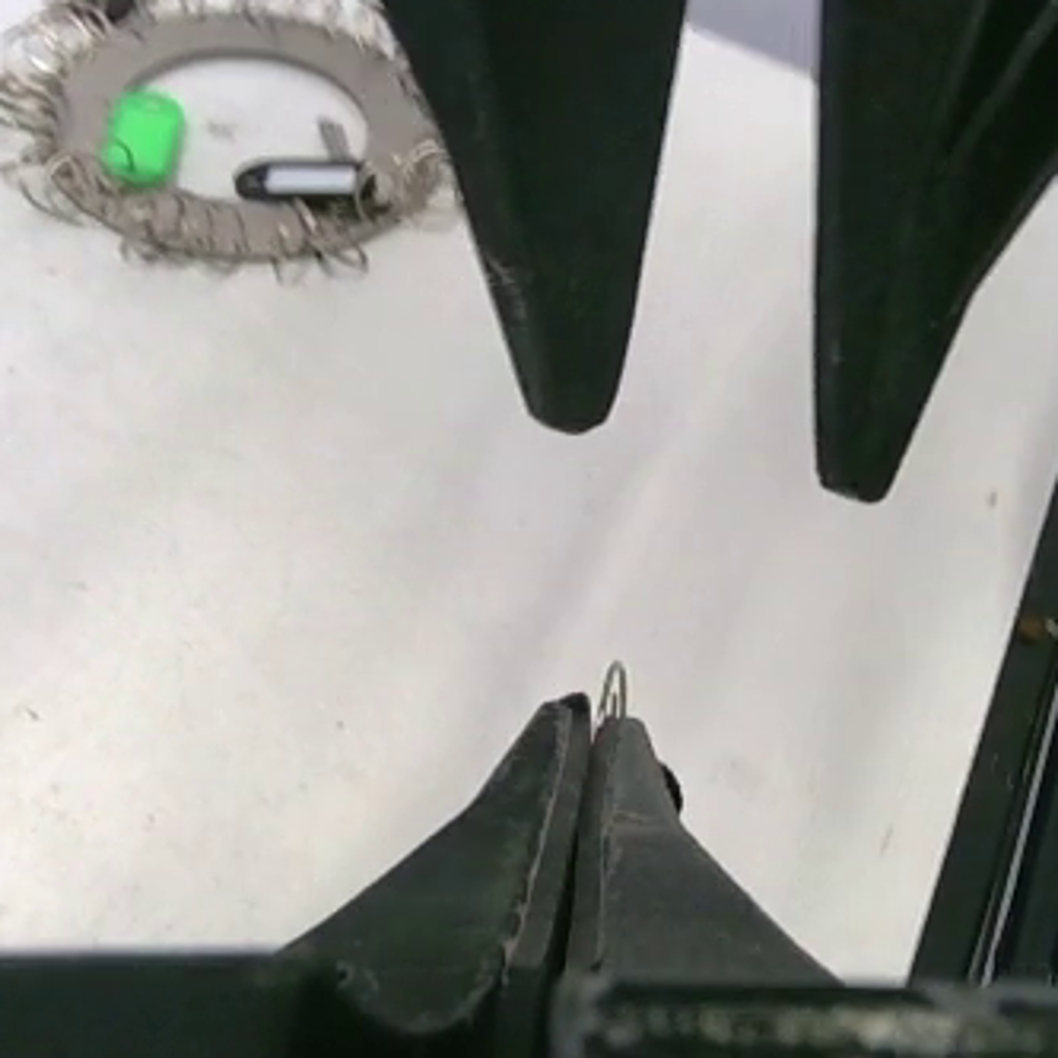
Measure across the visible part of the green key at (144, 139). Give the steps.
Real span ≈ 2.5 cm
Edges: (105, 130), (179, 147)
Apparent span = √((179 - 105)² + (147 - 130)²) = 76 px
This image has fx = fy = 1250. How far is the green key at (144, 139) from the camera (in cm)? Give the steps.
Distance = focal length × real span / apparent span = 1250 × 2.5 / 76 = 41.1 cm
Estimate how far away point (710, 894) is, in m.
0.091
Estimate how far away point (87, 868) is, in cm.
28.4
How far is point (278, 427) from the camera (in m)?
0.369
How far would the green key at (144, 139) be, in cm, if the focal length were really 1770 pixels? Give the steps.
Distance = focal length × real span / apparent span = 1770 × 2.5 / 76 = 58.2 cm
